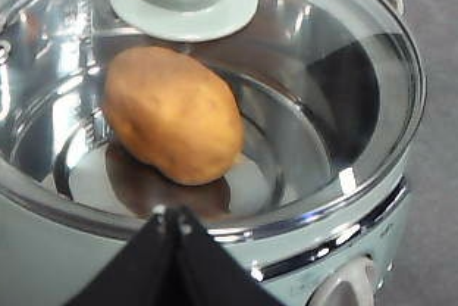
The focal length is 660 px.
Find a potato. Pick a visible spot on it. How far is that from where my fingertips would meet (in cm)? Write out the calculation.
Where the fingertips would meet: at (172, 230), depth ≈ 13.3 cm
Potato: at (169, 109), depth ≈ 34.9 cm
Ahead = object depth - fingertip depth = 34.9 - 13.3 = 21.6 cm
Right of the fingertips ≈ -0.2 cm
Down from the fingertips ≈ -1.9 cm
Straight-line distance = sqrt(ahead^2 + right^2 + down^2) = sqrt(21.6^2 + (-0.2)^2 + (-1.9)^2) = 21.7 cm
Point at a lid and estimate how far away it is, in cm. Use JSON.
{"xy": [316, 58], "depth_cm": 39.4}
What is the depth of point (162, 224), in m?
0.120
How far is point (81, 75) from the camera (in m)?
0.406
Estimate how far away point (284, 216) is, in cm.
25.8
